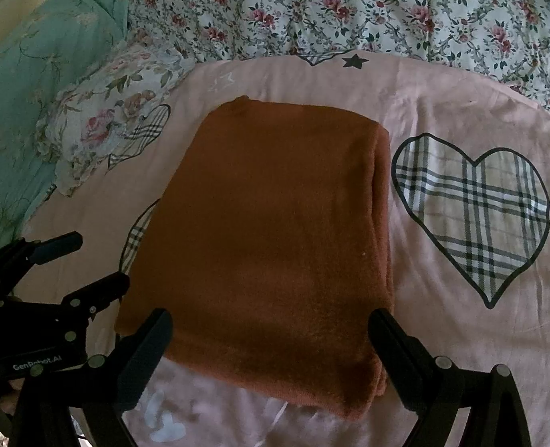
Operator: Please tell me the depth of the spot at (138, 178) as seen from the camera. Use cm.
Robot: Looks like 35 cm.
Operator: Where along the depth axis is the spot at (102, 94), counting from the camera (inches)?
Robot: 16 in, roughly.
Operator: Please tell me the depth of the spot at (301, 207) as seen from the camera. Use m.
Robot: 0.20 m or so.
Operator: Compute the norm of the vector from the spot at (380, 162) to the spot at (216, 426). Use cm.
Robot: ~26 cm
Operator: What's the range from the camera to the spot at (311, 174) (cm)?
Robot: 21 cm.
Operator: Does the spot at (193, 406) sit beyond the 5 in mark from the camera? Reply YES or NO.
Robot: YES
